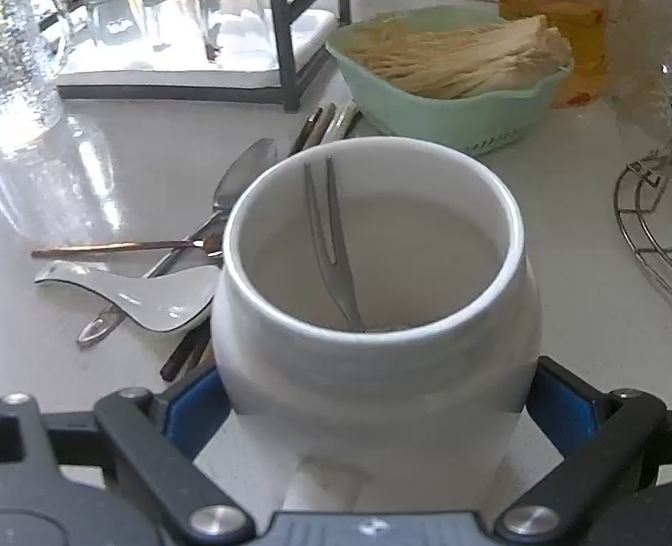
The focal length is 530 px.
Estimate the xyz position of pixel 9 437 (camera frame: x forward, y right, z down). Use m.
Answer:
(0.078, -0.058, 0.030)

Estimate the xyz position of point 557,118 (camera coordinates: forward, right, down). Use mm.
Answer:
(361, 165, -114)

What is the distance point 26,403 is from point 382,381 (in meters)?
0.064

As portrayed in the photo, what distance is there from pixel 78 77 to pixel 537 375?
1.594 feet

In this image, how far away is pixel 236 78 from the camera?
0.393m

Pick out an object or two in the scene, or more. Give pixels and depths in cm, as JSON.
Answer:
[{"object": "mug", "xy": [376, 341], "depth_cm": 8.3}, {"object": "small metal fork", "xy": [340, 275], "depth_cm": 14.0}]

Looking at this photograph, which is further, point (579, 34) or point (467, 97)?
point (579, 34)

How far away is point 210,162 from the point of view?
1.149 feet

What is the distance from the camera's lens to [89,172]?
1.178ft

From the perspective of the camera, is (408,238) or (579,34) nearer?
(408,238)

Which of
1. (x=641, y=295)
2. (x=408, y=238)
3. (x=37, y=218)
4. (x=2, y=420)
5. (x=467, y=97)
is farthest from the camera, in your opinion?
(x=37, y=218)

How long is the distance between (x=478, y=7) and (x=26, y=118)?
421 mm

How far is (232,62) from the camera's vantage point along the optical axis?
41.6cm

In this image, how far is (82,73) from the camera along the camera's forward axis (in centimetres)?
44.2

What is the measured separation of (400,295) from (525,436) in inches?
3.98

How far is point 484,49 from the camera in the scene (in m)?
0.281

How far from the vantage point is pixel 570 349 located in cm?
22.7

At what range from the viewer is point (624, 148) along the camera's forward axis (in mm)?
330
